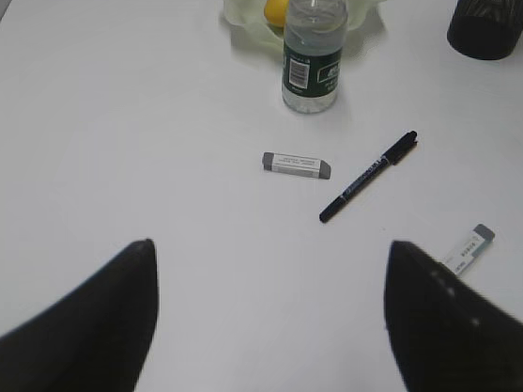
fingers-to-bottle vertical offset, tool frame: up: 0.04 m
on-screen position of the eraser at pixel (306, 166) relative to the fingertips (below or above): above
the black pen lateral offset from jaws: right: 0.12 m
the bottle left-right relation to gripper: right
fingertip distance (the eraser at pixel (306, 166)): 0.32 m
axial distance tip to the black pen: 0.31 m
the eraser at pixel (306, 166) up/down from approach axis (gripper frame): down: 0.09 m
